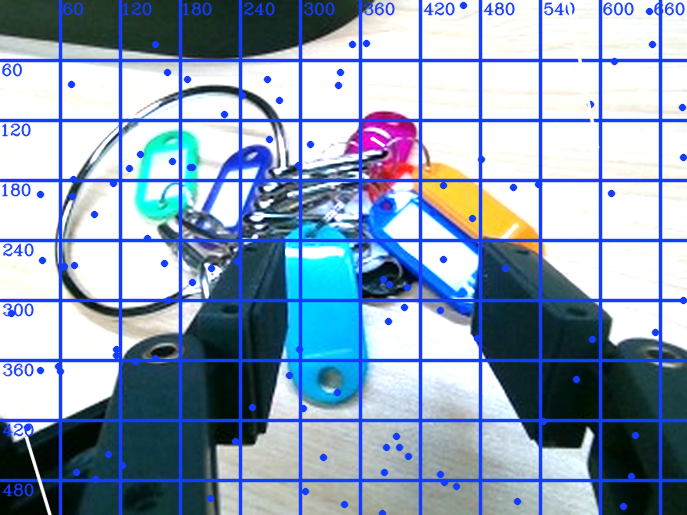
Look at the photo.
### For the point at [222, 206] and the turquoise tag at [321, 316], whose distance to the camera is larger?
Seen from the camera, of the point at [222, 206] and the turquoise tag at [321, 316] the further one is the point at [222, 206].

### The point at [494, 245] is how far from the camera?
The point at [494, 245] has a depth from the camera of 9.3 cm.

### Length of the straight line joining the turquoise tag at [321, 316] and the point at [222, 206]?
The actual distance between the turquoise tag at [321, 316] and the point at [222, 206] is close to 6.2 cm.

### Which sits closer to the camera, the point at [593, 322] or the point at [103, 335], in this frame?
Comparing the point at [593, 322] with the point at [103, 335], the nearer to the camera is the point at [593, 322].

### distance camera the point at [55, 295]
The camera is separated from the point at [55, 295] by 15.1 cm.

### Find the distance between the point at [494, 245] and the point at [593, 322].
The Euclidean distance from the point at [494, 245] to the point at [593, 322] measures 2.8 cm.

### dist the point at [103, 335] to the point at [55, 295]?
The estimated distance from the point at [55, 295] to the point at [103, 335] is 2.7 cm.

